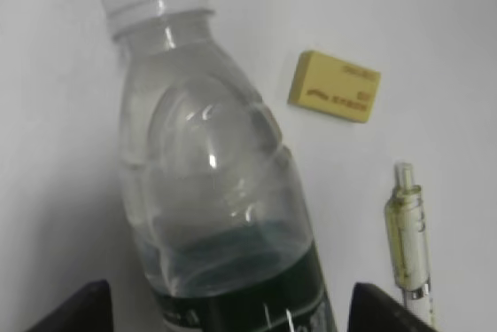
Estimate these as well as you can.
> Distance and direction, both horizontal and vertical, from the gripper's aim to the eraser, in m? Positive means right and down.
0.040, -0.052
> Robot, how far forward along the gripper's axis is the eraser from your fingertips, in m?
0.066
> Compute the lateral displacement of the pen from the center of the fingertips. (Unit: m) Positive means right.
0.079
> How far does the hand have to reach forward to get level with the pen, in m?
0.070
